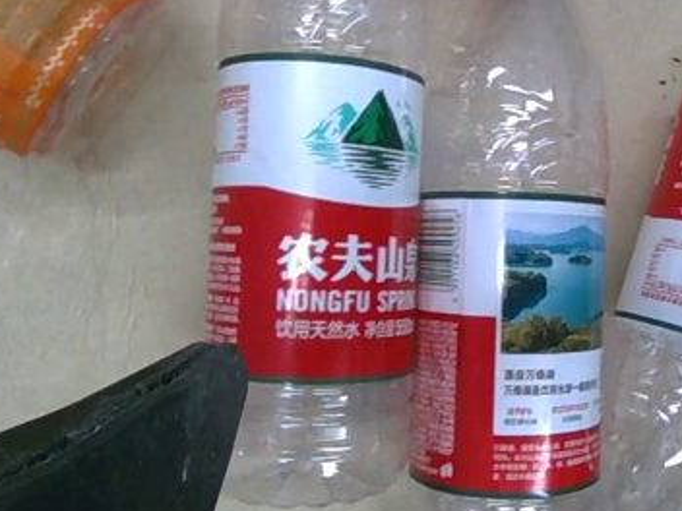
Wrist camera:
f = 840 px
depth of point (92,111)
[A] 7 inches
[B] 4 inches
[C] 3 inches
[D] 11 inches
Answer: [D] 11 inches
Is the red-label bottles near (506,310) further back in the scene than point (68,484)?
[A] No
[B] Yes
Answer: [B] Yes
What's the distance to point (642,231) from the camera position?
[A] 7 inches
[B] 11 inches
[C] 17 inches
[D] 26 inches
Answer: [B] 11 inches
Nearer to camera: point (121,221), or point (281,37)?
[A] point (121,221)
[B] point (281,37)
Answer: [B] point (281,37)
